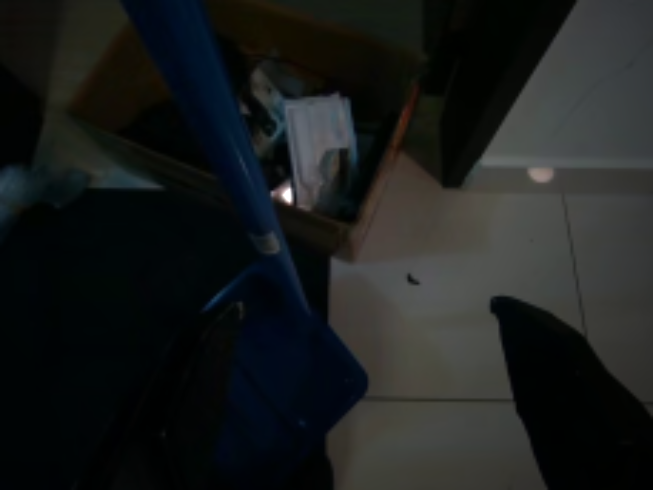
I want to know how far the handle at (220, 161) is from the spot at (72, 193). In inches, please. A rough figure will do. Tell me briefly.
Close to 28 inches.

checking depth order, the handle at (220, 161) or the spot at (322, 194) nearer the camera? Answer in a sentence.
It's the handle at (220, 161).

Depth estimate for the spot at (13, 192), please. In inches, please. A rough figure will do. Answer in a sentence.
The spot at (13, 192) sits about 28 inches away.

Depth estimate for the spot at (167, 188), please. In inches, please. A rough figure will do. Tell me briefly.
Approximately 29 inches.

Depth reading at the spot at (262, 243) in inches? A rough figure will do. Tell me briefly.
About 9 inches from the camera.

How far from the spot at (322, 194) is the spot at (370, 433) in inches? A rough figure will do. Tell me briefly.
14 inches or so.

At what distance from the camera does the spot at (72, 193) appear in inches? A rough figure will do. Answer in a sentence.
It's roughly 29 inches from the lens.

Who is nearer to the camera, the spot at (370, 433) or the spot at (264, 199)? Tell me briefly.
The spot at (264, 199).

